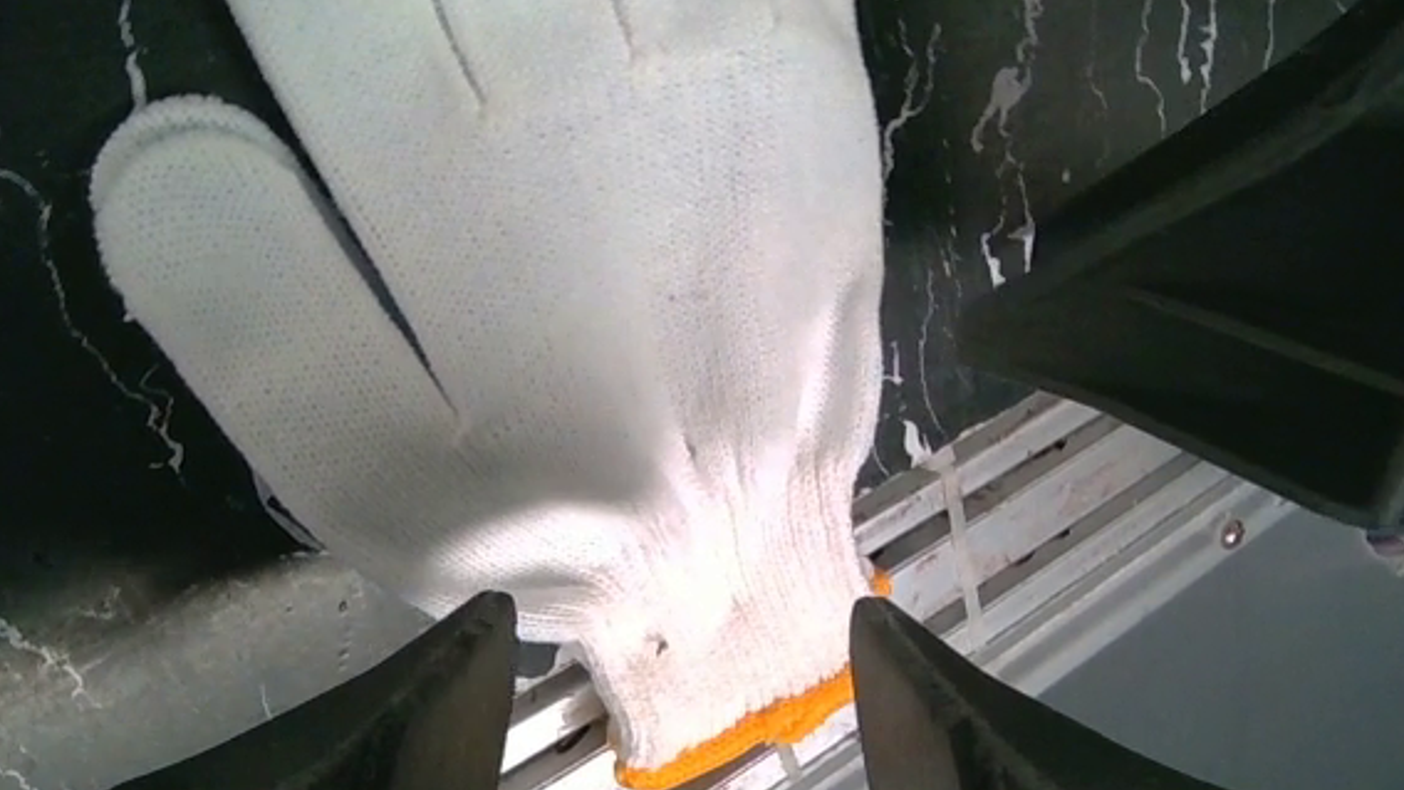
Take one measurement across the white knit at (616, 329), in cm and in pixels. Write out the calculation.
True size ≈ 13.5 cm
Opposite edges: (147, 329), (877, 329)
Size in the image = 877 - 147 = 730 px
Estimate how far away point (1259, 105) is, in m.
0.176
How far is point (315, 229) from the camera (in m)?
0.150
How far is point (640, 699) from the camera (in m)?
0.202
